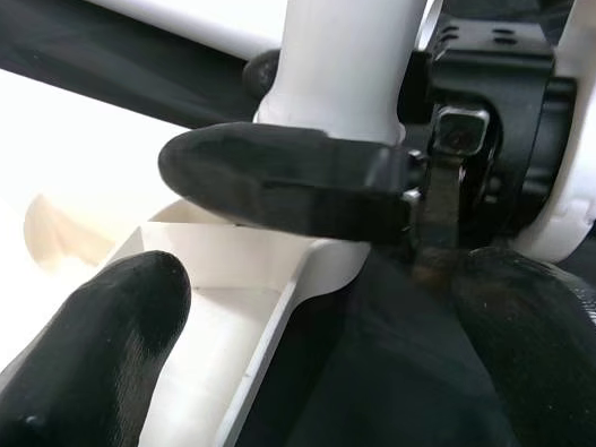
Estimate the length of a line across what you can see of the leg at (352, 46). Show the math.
Physical span ≈ 3.6 cm
Edge pixels: (284, 31), (407, 59)
Span in the image = √((407 − 284)² + (59 − 31)²) = 126 px
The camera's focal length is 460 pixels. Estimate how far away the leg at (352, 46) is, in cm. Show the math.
Depth = focal length × physical span / span in the image = 460 × 3.6 / 126 = 13.1 cm
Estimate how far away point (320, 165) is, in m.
0.103
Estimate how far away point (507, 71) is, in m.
0.107
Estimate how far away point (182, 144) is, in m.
0.117
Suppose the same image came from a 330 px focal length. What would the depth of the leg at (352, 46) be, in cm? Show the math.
Depth = focal length × physical span / span in the image = 330 × 3.6 / 126 = 9.4 cm
